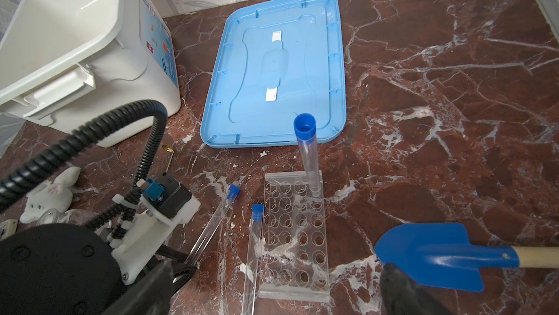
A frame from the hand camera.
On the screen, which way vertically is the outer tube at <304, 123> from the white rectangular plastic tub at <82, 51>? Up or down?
Down

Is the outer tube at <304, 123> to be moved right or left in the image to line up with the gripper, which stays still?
Left

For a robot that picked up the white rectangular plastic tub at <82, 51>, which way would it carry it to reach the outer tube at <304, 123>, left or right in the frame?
Right

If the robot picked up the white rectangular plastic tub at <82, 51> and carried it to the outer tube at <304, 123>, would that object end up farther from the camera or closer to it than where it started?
Closer

